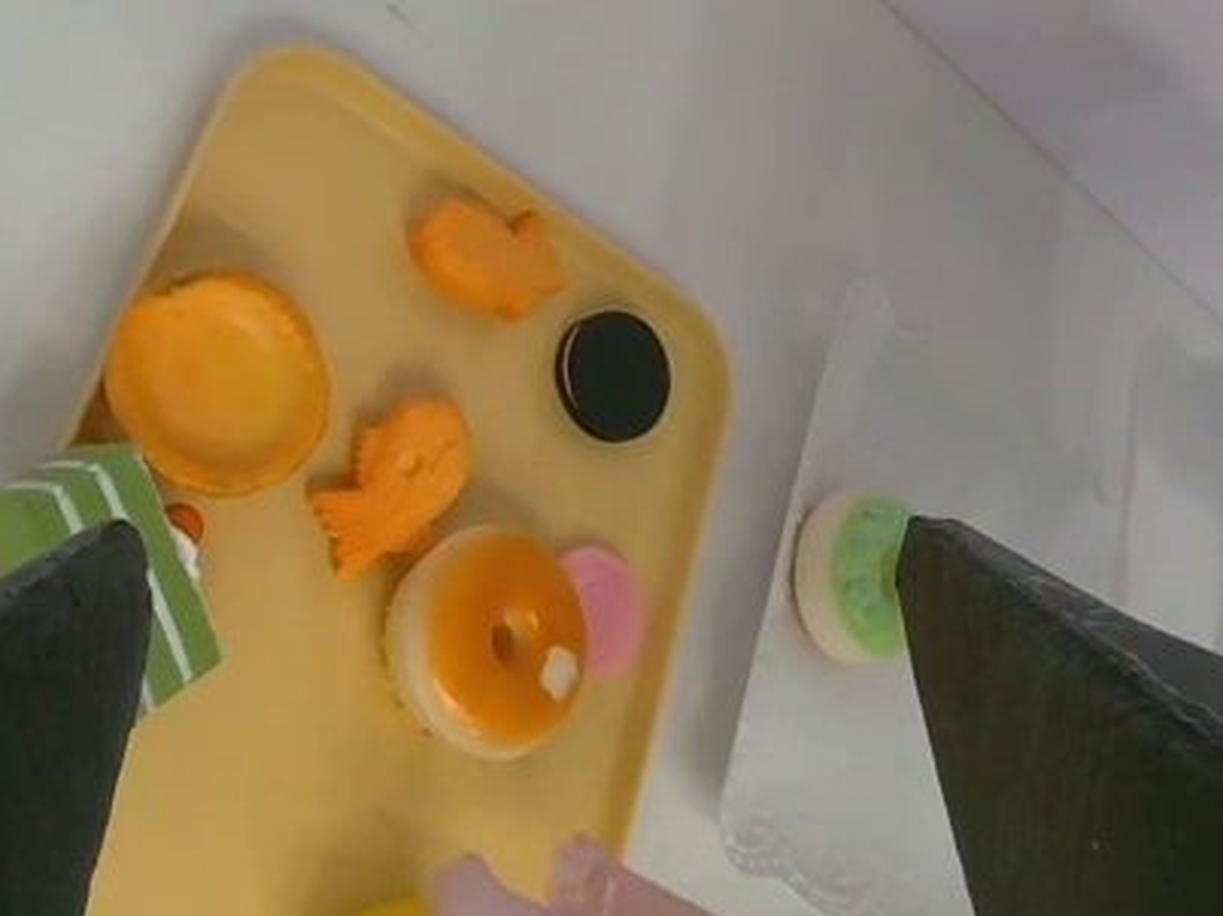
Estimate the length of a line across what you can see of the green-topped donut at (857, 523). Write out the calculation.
Physical span: about 6.5 cm
Edge pixels: (847, 662), (855, 493)
Apparent span = sqrt((855 - 847)^2 + (662 - 493)^2) = 169 px
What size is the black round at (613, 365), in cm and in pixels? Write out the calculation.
Physical span: about 4.7 cm
Edge pixels: (613, 310), (613, 441)
Apparent span = 441 - 310 = 131 px
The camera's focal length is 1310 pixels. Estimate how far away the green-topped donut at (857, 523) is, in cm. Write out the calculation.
Depth = focal length * physical span / apparent span = 1310 * 6.5 / 169 = 50.4 cm
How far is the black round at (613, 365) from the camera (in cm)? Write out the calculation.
Depth = focal length * physical span / apparent span = 1310 * 4.7 / 131 = 47.0 cm
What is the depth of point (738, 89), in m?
0.555
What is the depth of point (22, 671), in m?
0.112
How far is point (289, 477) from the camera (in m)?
0.389
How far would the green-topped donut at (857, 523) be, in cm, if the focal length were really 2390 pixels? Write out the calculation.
Depth = focal length * physical span / apparent span = 2390 * 6.5 / 169 = 91.9 cm
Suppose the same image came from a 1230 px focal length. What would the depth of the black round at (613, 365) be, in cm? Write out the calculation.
Depth = focal length * physical span / apparent span = 1230 * 4.7 / 131 = 44.1 cm
